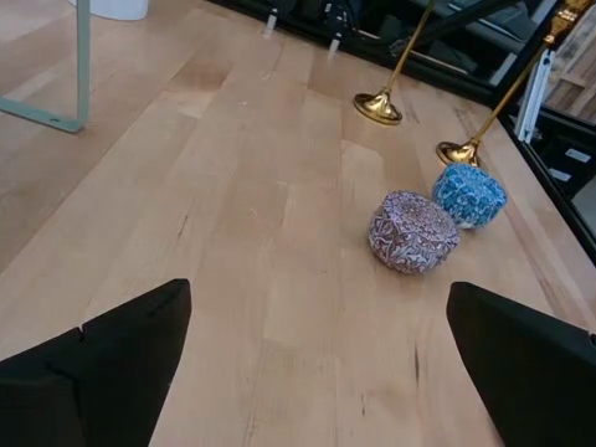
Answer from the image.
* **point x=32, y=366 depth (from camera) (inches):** 2
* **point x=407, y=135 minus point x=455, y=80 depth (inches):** -8
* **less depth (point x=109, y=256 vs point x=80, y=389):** point x=80, y=389
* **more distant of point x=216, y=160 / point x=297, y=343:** point x=216, y=160
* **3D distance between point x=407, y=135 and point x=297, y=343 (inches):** 14
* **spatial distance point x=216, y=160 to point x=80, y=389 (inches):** 12
